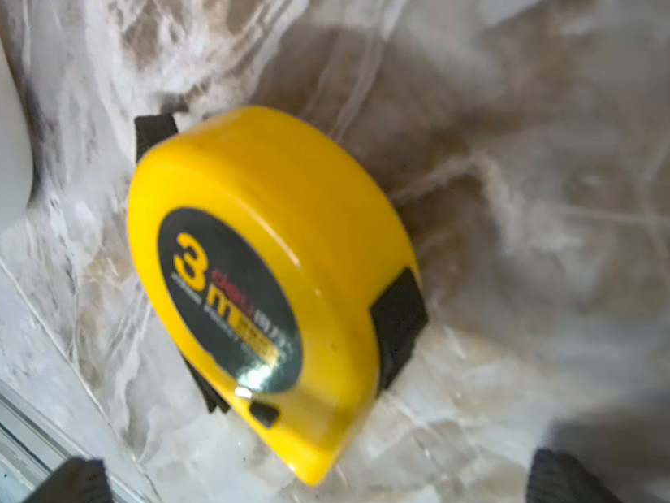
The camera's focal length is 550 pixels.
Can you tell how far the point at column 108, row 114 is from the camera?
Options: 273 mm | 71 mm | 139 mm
139 mm
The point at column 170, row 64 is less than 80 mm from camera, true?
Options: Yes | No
No
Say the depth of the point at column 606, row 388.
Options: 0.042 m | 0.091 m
0.091 m
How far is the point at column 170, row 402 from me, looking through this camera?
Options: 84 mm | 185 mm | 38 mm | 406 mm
185 mm
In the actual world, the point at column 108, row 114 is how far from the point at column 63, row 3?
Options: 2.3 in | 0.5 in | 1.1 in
1.1 in
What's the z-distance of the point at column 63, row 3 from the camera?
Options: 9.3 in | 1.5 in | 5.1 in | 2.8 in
5.1 in
